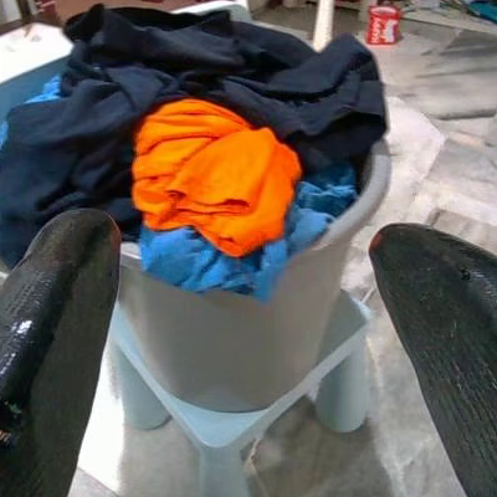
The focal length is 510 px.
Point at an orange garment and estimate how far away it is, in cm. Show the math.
Position in the image: (219, 177)
Edges: (136, 150), (290, 202)
Span in the image = √((290 − 136)² + (202 − 150)²) = 163 px
True span ≈ 13.4 cm
Distance from the camera = focal length × true span ÷ span in the image = 510 × 13.4 ÷ 163 = 41.9 cm
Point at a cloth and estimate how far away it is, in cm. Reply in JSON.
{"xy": [175, 255], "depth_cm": 36.7}
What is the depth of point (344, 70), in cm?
50.2
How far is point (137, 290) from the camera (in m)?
0.468
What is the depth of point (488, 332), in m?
0.066
